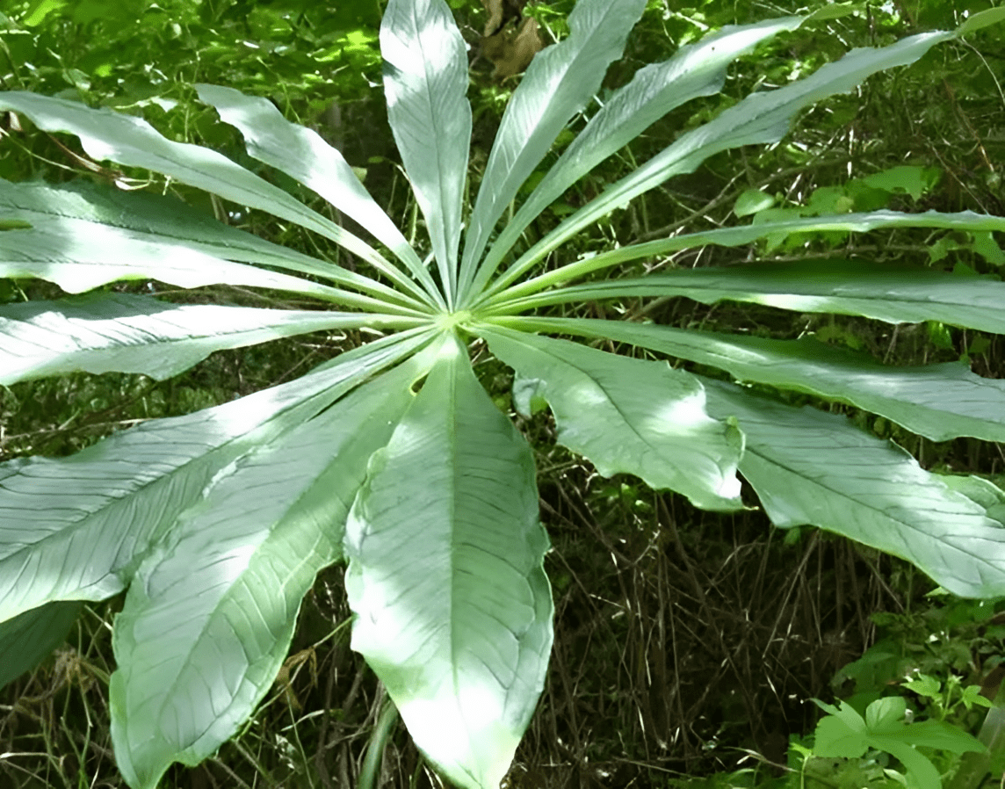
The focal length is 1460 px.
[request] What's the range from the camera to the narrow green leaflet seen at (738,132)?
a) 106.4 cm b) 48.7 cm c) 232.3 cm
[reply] b) 48.7 cm
